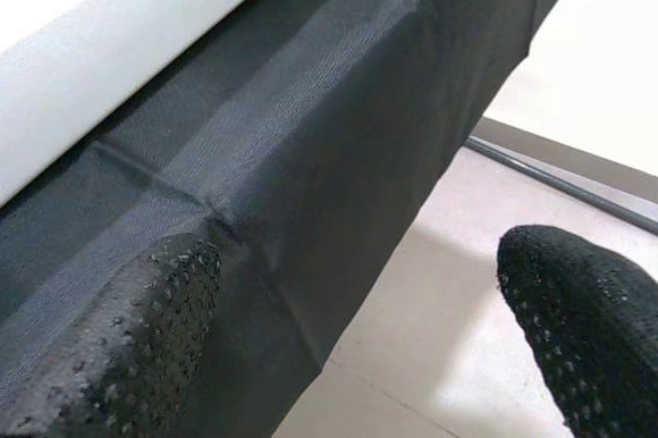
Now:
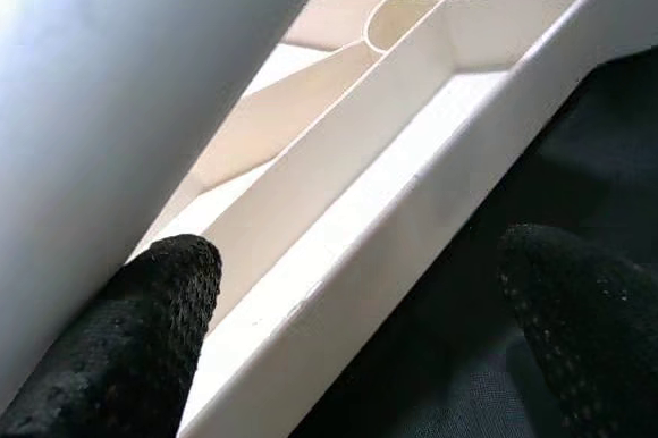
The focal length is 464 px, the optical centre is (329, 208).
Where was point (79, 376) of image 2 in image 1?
on the gripper
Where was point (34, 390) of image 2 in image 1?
on the gripper
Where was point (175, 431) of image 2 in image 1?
on the gripper
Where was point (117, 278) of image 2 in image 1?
on the gripper
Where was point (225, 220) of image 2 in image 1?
out of view
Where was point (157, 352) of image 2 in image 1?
on the gripper
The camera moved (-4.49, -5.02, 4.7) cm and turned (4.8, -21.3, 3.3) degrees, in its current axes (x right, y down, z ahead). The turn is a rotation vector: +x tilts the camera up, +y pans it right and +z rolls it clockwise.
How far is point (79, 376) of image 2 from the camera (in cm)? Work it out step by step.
In image 1: it moves with the camera, so can't triangulate
Depth by eye ≈ 5.6 cm
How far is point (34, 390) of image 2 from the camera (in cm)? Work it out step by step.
In image 1: it moves with the camera, so can't triangulate
Depth by eye ≈ 5.4 cm
